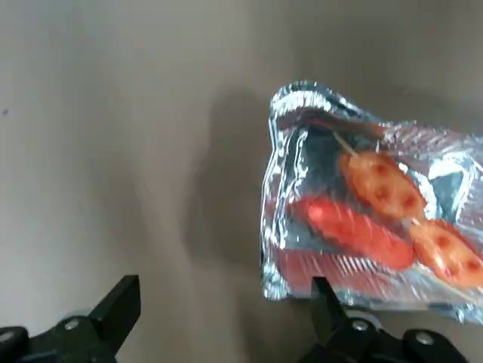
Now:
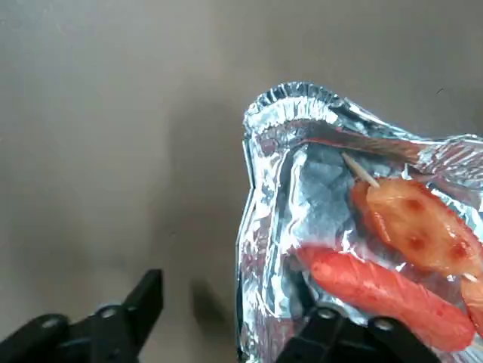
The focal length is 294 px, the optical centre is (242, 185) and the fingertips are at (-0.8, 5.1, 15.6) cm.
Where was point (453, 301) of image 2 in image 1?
[403, 237]
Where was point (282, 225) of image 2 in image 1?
[288, 181]
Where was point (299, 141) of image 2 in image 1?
[304, 122]
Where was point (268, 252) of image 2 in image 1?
[278, 200]
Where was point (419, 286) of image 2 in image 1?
[381, 227]
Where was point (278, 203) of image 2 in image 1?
[286, 166]
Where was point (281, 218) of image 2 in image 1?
[288, 177]
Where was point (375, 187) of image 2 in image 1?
[355, 156]
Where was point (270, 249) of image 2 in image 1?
[279, 198]
